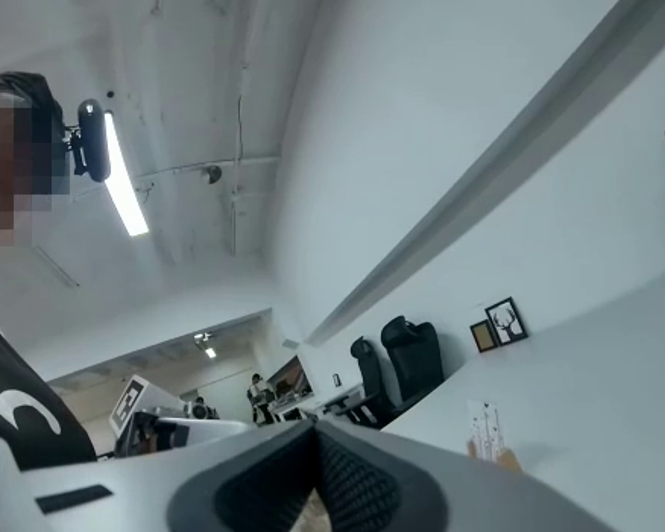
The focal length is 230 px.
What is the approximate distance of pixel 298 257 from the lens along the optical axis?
7.736 feet

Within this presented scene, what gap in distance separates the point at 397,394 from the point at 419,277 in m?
0.967

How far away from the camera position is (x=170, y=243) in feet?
8.472

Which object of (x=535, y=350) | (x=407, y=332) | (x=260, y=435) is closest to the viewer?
(x=260, y=435)

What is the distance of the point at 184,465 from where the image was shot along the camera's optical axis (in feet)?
0.164

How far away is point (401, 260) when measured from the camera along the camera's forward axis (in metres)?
1.411

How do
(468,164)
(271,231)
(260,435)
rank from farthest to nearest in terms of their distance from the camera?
(271,231) → (468,164) → (260,435)

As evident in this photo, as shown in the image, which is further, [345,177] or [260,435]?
[345,177]

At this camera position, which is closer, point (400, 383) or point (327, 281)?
point (400, 383)

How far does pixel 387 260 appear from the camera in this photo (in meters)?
1.400

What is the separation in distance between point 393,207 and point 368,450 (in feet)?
4.069

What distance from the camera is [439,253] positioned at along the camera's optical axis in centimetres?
118.4

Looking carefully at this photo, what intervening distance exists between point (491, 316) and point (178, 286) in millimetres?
3262

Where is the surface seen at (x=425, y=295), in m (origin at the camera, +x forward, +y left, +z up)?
(1.304, -0.554, -0.163)

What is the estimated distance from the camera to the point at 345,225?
1595 mm

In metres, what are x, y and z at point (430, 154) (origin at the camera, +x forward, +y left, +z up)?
(0.968, -0.430, 0.507)

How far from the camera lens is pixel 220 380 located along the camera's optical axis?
395.7 centimetres

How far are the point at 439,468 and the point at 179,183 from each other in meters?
2.649

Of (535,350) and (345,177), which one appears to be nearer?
(535,350)

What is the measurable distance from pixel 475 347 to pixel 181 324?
9.732 feet

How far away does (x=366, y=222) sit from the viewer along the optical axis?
141.0 centimetres

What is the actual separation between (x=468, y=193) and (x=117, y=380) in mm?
6659

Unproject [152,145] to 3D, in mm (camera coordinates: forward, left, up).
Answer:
(1546, 1442, 1058)
